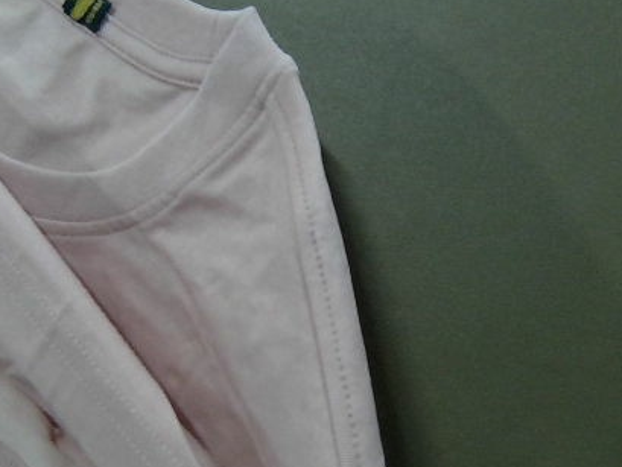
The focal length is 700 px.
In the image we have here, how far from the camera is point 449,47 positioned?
0.720 feet

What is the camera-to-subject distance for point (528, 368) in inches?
8.12

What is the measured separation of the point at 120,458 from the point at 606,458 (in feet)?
0.456

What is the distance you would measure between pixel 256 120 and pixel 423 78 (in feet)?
0.173

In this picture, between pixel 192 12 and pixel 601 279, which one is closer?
pixel 601 279

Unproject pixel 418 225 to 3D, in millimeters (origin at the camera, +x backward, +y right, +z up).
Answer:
(-215, 33, 2)

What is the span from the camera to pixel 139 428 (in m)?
0.194

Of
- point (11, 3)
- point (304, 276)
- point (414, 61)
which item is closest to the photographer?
point (304, 276)

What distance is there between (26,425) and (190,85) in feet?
0.394

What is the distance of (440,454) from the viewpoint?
20.7 centimetres

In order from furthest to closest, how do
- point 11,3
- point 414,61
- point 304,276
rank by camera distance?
point 11,3, point 414,61, point 304,276

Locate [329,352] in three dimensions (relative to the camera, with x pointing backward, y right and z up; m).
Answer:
(-0.189, 0.005, -0.032)

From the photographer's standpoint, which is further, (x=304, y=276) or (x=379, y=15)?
(x=379, y=15)

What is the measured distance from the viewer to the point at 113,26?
0.771ft

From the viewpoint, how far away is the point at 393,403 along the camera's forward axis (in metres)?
0.211

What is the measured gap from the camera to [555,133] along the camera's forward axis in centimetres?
21.2

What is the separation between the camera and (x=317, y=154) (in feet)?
0.682

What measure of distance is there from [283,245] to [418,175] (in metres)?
0.048

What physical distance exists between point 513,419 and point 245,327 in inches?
3.27

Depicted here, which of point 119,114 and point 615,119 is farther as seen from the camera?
point 119,114

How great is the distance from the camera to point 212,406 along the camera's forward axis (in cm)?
21.0

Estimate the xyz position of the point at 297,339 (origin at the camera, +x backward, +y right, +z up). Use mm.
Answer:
(-195, -4, -30)

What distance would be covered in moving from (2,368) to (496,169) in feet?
0.552
